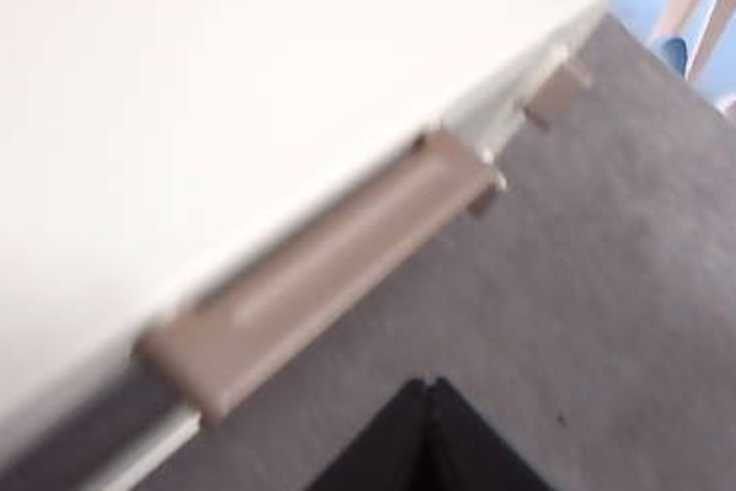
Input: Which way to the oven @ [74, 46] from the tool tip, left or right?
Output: left
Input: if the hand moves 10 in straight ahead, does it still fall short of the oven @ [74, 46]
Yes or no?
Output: No.
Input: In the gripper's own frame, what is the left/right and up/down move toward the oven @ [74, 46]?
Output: 3.7 in to the left, 1.2 in up.
